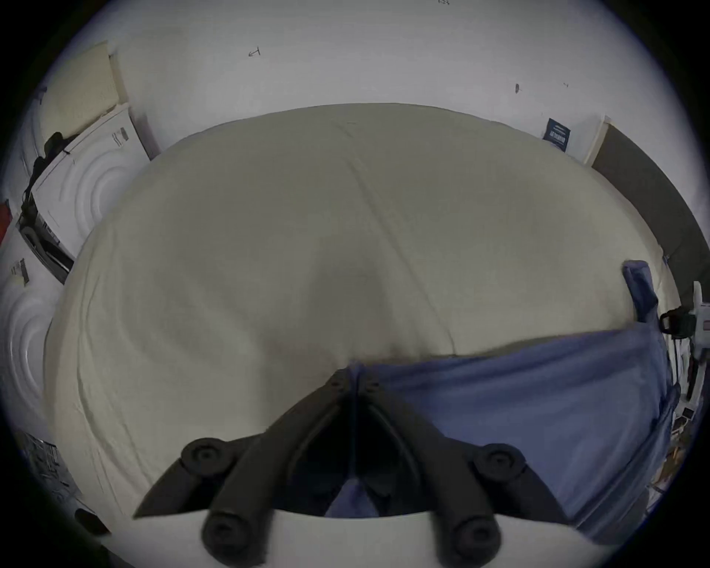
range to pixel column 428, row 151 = 27 centimetres
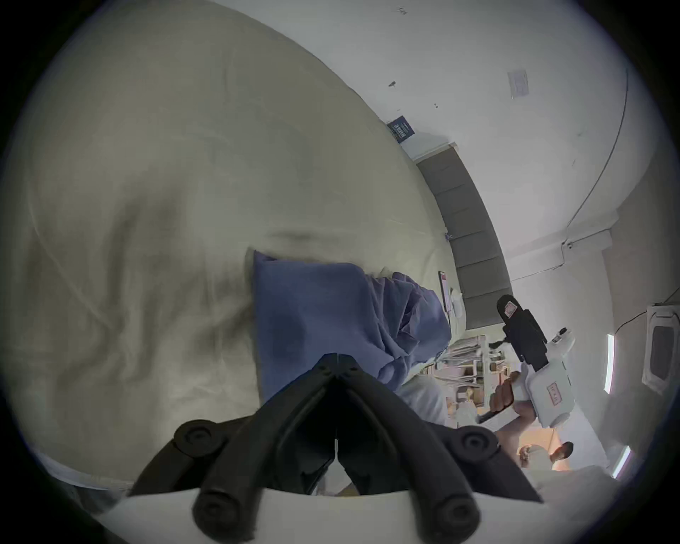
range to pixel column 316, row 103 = 32 centimetres
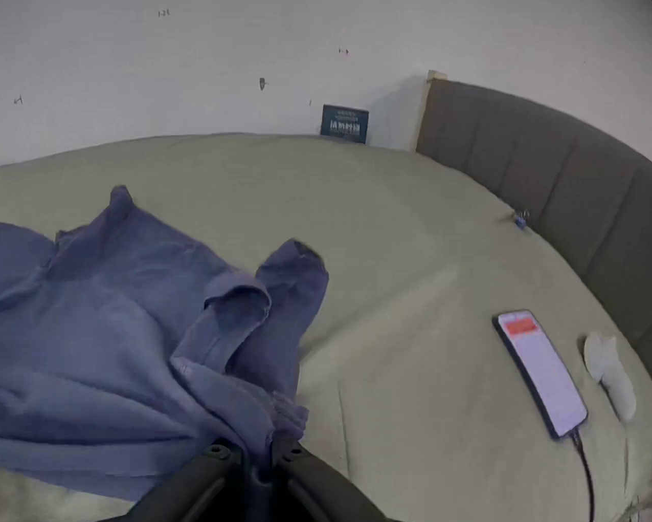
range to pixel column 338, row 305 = 27 centimetres
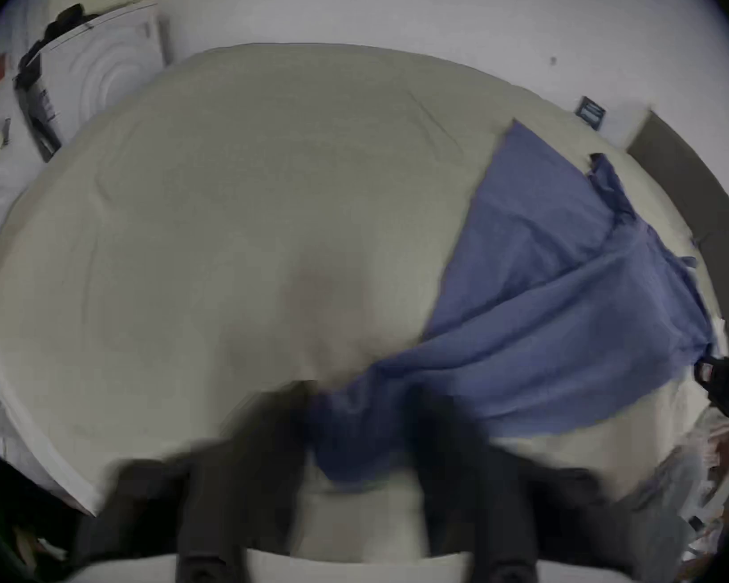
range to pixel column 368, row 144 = 23 centimetres
